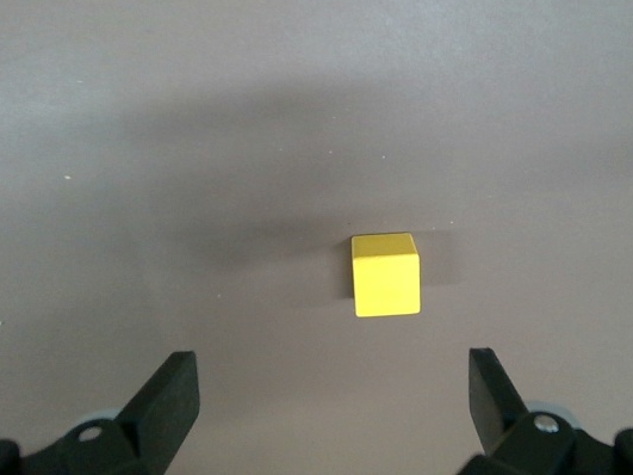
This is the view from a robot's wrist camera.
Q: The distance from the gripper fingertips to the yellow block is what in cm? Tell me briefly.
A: The yellow block is located 19 cm from the end effector's fingertips.
